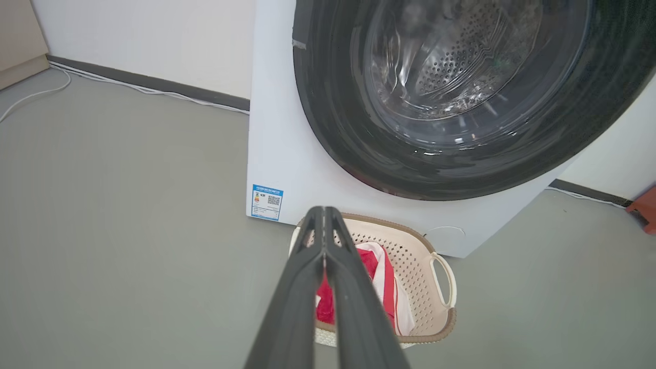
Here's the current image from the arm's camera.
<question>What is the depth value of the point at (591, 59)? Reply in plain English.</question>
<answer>In this image, the depth of the point at (591, 59) is roughly 31.9 cm.</answer>
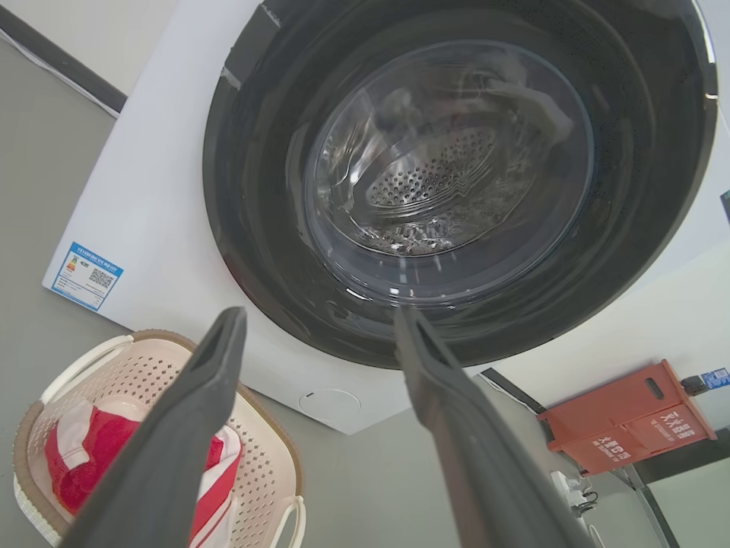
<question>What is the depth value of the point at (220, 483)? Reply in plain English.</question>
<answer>In this image, the depth of the point at (220, 483) is roughly 44.1 cm.</answer>
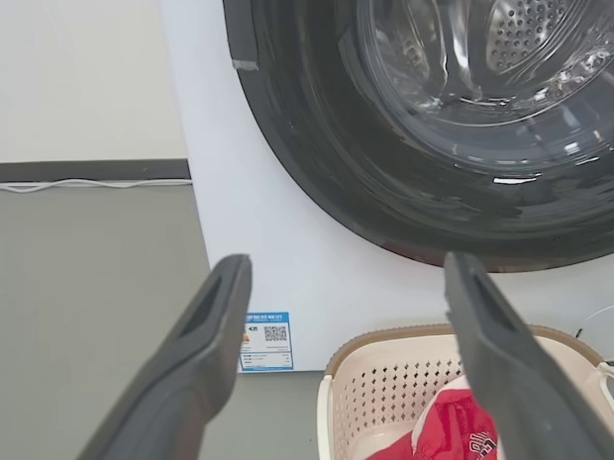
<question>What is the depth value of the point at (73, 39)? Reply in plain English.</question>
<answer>In this image, the depth of the point at (73, 39) is roughly 93.4 cm.</answer>
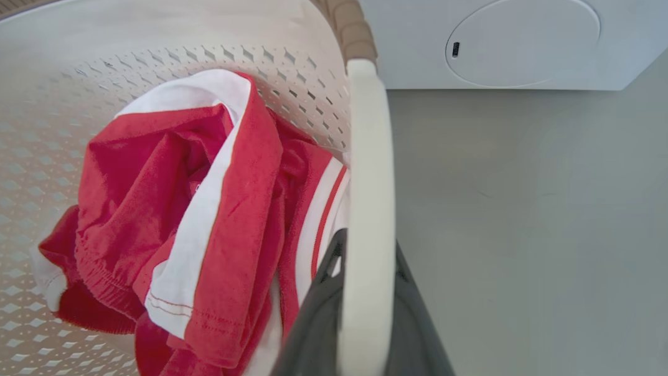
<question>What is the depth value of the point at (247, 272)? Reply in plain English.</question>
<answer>In this image, the depth of the point at (247, 272) is roughly 15.8 cm.</answer>
